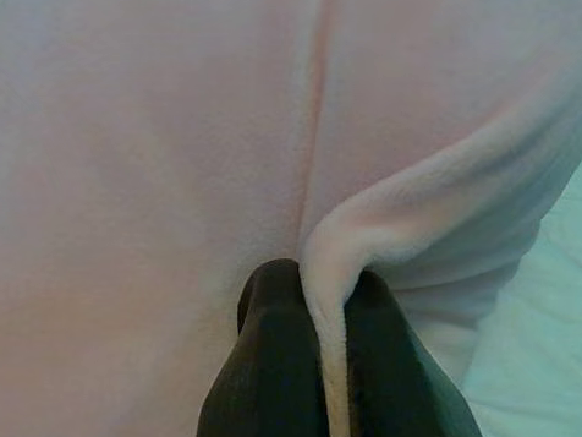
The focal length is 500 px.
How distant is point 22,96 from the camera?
0.114m

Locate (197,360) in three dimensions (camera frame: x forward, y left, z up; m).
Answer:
(0.098, 0.019, -0.029)

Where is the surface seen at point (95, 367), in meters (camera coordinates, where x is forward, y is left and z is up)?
(0.098, 0.040, -0.030)

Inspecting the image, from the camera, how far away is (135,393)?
96 mm

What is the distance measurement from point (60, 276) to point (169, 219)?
0.026m

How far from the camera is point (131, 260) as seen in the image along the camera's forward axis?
0.342ft

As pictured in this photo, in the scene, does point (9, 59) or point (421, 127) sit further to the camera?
point (9, 59)

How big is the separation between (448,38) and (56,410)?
0.341 ft

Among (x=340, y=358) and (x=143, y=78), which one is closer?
(x=340, y=358)

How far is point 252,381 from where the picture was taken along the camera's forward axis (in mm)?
61

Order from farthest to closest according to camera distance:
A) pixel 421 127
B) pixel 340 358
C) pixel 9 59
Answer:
pixel 9 59
pixel 421 127
pixel 340 358

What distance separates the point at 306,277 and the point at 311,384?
0.018 metres

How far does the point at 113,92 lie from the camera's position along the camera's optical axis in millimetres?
111

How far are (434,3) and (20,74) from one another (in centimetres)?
9.3

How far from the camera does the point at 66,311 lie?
10.1 centimetres

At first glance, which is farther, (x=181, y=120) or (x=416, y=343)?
(x=181, y=120)

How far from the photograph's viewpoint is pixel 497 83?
0.091 m

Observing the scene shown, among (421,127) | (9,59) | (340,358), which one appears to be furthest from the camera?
(9,59)

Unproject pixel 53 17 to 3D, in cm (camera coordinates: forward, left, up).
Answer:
(11.7, 5.6, 4.7)

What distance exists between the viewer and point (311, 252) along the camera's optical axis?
0.249 ft

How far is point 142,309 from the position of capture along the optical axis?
0.102m
